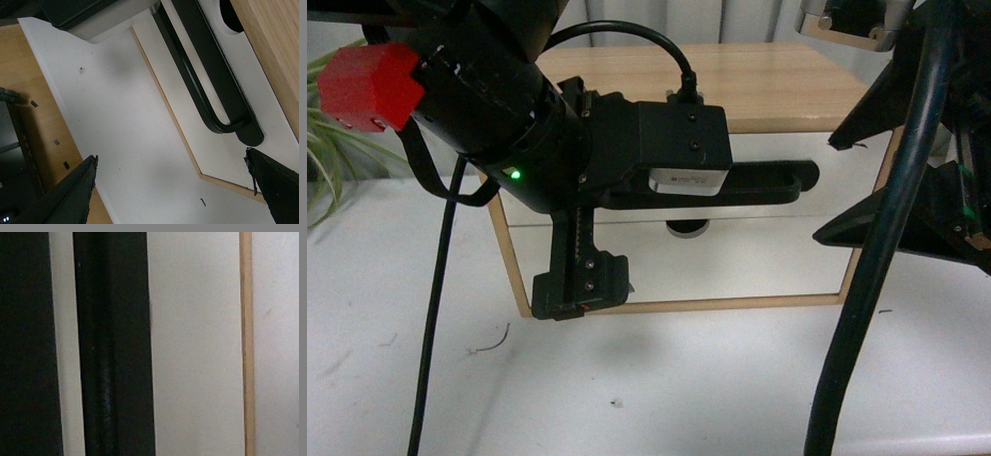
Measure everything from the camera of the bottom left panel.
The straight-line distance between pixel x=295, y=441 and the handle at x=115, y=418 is 16.0 centimeters.
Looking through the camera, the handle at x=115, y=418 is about 8.2 centimeters away.
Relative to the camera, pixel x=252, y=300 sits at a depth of 23.1 centimeters.
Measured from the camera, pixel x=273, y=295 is 22.6 centimeters away.
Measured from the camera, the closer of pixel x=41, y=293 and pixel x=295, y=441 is pixel x=41, y=293.
